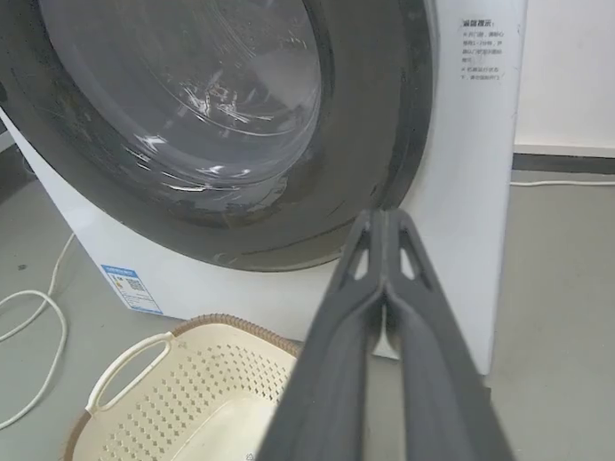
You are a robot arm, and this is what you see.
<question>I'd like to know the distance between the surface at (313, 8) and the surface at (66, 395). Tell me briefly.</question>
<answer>distance from the surface at (313, 8) to the surface at (66, 395) is roughly 71.5 centimetres</answer>
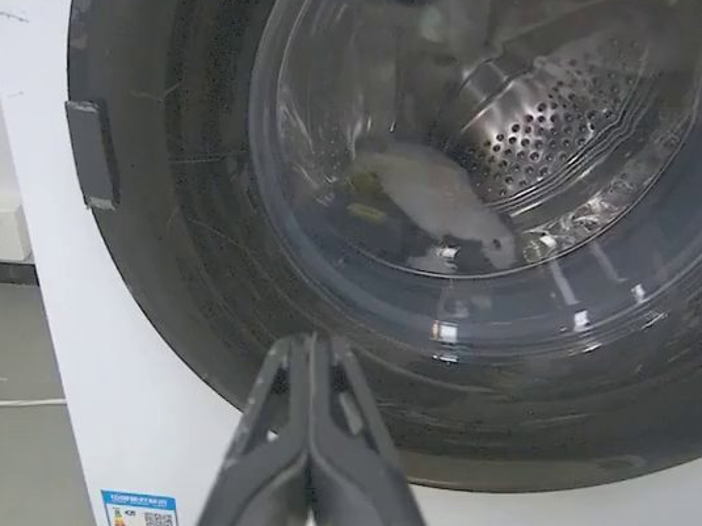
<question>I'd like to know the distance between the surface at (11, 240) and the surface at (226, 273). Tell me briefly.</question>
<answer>distance from the surface at (11, 240) to the surface at (226, 273) is roughly 81.5 centimetres</answer>
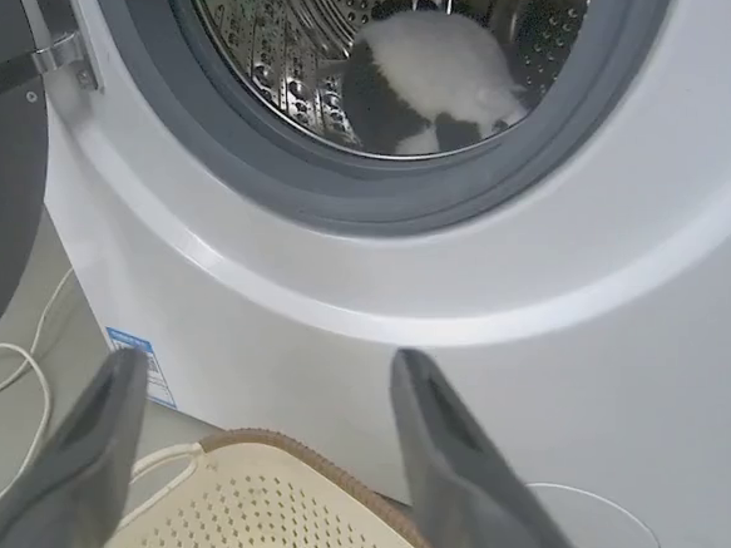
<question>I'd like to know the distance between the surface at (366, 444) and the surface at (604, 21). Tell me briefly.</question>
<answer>distance from the surface at (366, 444) to the surface at (604, 21) is roughly 37.0 centimetres</answer>
